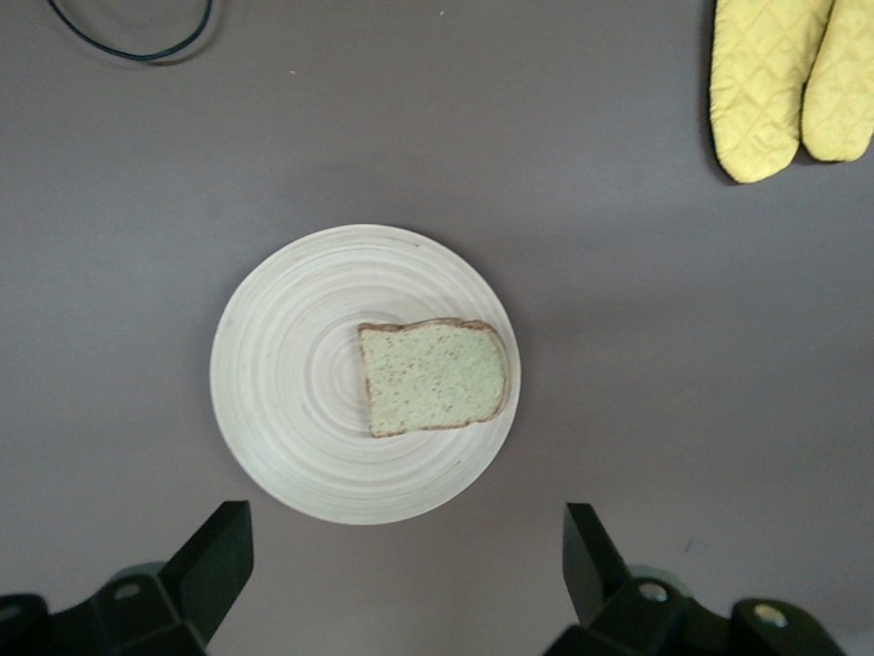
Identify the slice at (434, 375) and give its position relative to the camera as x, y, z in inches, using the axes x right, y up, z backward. (-0.2, -1.6, -20.4)
